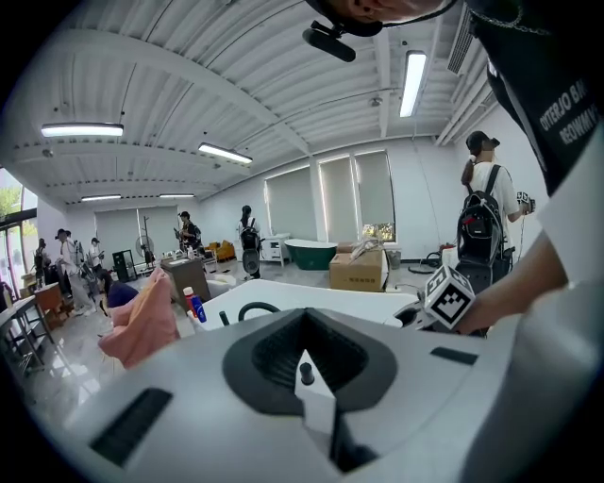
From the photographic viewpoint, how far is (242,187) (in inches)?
176.65

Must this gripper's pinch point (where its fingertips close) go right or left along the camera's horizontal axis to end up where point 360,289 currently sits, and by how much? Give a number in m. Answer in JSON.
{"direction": "right", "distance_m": 0.839}

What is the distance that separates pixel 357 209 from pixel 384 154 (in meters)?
1.468

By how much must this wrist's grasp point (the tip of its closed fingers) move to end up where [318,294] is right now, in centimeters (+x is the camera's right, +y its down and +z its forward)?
(13.4, 39.8, 101.7)

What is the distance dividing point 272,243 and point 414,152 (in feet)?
13.264

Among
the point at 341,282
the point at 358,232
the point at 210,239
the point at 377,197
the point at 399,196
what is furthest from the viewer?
the point at 210,239

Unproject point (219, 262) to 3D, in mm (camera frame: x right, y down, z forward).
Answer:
(-2912, 794, 4614)

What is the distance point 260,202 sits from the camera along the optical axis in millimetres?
4295

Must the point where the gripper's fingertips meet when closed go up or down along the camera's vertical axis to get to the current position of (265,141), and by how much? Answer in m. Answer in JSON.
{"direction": "up", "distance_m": 2.177}

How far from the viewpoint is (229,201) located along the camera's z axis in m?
4.774

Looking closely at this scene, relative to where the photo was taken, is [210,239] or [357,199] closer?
[357,199]

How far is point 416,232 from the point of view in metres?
2.609

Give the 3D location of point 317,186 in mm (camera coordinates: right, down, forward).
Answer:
(410, -1371, 3437)

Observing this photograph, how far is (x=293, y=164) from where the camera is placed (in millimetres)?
3628

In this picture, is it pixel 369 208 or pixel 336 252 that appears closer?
pixel 336 252

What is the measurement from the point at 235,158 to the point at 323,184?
2156 millimetres

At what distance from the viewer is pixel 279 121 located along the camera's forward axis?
5.884 feet

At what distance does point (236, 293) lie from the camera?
118.6 centimetres

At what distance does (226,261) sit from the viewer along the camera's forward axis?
15.337 feet

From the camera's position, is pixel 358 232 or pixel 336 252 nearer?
pixel 336 252

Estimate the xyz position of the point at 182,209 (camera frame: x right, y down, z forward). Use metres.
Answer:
(-4.583, -1.185, 4.486)

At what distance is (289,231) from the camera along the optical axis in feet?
13.461

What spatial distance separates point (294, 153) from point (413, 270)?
372.9cm

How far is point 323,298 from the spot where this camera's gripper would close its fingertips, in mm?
1088

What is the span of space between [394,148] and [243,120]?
10.170 ft

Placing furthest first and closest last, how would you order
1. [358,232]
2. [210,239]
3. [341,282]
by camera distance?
[210,239] → [358,232] → [341,282]

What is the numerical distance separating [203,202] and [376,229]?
20.488 ft
